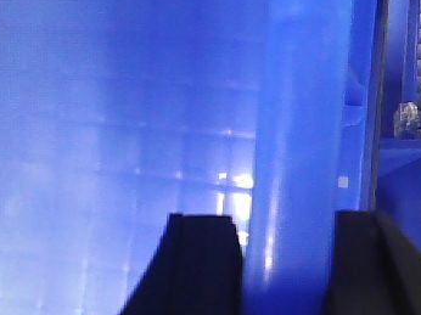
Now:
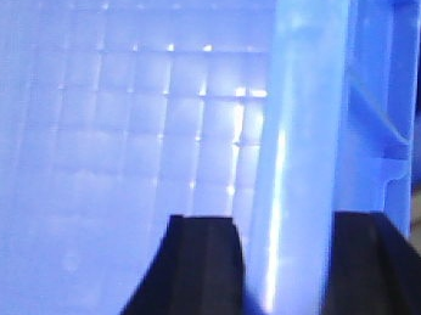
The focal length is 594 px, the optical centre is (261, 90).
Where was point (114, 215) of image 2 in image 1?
[76, 153]
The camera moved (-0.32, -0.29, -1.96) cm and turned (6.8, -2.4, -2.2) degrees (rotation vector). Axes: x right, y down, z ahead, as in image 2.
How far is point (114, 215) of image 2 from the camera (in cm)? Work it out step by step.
In image 1: (76, 153)
Lens distortion: small
Corrected for the turn = (76, 153) rotated by (-6.8, 2.4, 2.2) degrees = (96, 218)
Disparity in x = 96 - 114 = -18 px
Pixels from centre = 96 - 261 = -165 px
Depth = (focal length * move right - pixels from centre * move ahead) / disparity = (594 * (-0.32) - (-165) * (-1.96)) / (-18) = (-190.08 - 323.4) / (-18) = -513.48 / (-18) = 28.5 cm
